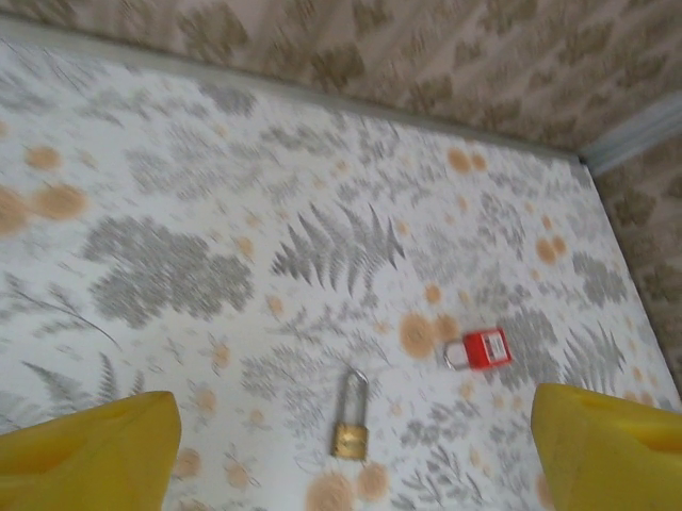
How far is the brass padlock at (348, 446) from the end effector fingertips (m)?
0.27 m
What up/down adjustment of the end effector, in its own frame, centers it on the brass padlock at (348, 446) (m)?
Down 0.21 m
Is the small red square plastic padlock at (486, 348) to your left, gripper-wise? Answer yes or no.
No
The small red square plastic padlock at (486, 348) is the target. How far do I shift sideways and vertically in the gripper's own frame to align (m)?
Right 0.15 m, down 0.21 m
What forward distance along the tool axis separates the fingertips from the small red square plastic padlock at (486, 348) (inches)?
11 in
